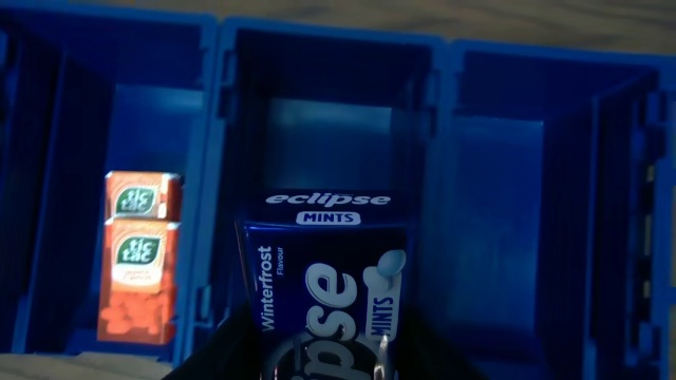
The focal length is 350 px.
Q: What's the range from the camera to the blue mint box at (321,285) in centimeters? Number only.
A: 6.5
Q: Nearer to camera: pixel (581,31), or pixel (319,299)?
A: pixel (319,299)
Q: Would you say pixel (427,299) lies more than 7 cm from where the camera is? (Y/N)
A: Y
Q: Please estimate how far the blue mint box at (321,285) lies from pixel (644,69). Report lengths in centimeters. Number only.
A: 18.2
